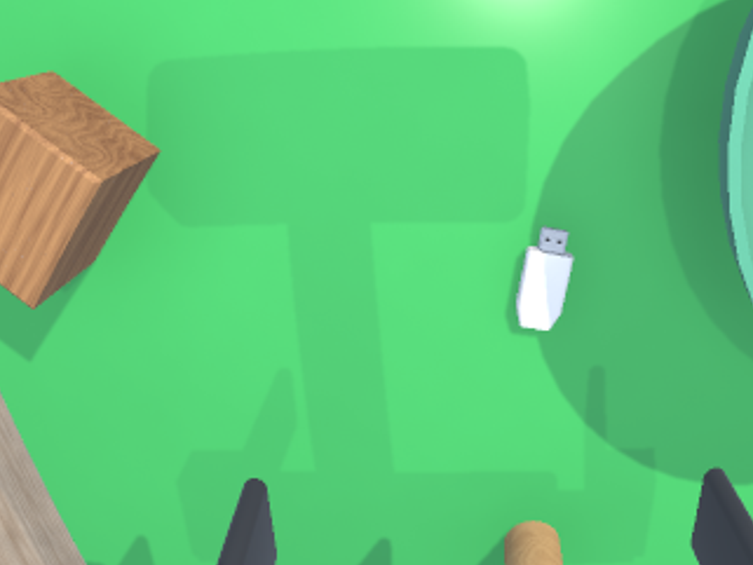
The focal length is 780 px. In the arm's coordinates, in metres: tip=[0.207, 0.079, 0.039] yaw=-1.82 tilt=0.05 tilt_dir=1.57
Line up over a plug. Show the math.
Plug: pixel (545, 280)
Going straight down, the gripper lands at: (479, 294)
Error right in the image ≈ 0.020 m
Error up in the image ≈ 0.007 m
Image right, in the arm's axes = (cos(yaw), sin(yaw)) = (cos(-1.82), sin(-1.82)) = (-0.247, -0.969)
Image up, in the arm's axes = (-sin(yaw), cos(yaw)) = (0.969, -0.247)
Move = error right * image right + error up * image up = 0.020 * (-0.247, -0.969) + 0.007 * (0.969, -0.247) = (0.002, -0.021) m
Target = tip + move = (0.207, 0.079) + (0.002, -0.021) = (0.209, 0.058) m
Length of the move = sqrt(0.002^2 + (-0.021)^2) = 0.021 m
Lined up before moving (within 0.02 m)? 0.021 >= 0.02, so no
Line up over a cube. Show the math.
Cube: pixel (36, 184)
Going straight down, the gripper lands at: (479, 294)
Error right in the image ≈ -0.116 m
Error up in the image ≈ 0.049 m
Image right, in the arm's axes = (cos(yaw), sin(yaw)) = (cos(-1.82), sin(-1.82)) = (-0.247, -0.969)
Image up, in the arm's axes = (-sin(yaw), cos(yaw)) = (0.969, -0.247)
Move = error right * image right + error up * image up = -0.116 * (-0.247, -0.969) + 0.049 * (0.969, -0.247) = (0.076, 0.100) m
Target = tip + move = (0.207, 0.079) + (0.076, 0.100) = (0.283, 0.179) m
Length of the move = sqrt(0.076^2 + 0.100^2) = 0.126 m
Lined up before moving (within 0.02 m)? 0.126 >= 0.02, so no
